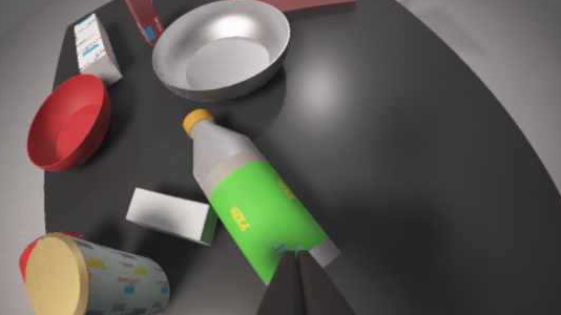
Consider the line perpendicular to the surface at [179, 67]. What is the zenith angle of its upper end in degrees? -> 38
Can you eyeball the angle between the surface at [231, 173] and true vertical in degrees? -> 86
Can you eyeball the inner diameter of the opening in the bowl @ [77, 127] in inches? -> 5.5
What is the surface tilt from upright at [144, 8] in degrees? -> 0
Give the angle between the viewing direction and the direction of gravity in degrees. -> 26
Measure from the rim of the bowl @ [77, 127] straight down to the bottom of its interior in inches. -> 1.7
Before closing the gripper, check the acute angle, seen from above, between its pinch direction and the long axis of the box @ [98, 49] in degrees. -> 55
